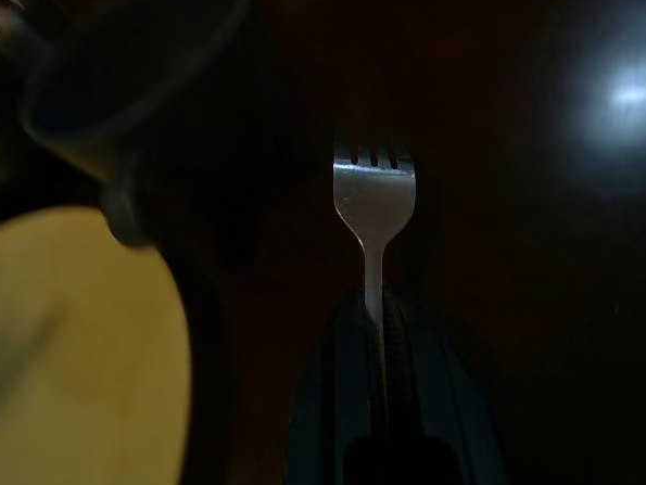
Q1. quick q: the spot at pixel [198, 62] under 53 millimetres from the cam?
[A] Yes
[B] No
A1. [B] No

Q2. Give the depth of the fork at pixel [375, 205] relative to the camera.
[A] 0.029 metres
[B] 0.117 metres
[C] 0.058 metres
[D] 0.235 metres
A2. [B] 0.117 metres

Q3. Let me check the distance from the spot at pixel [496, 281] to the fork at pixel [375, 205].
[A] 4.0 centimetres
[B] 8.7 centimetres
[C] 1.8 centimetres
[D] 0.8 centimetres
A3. [A] 4.0 centimetres

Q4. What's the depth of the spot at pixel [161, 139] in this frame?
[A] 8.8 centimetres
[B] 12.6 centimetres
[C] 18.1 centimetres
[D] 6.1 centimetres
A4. [B] 12.6 centimetres

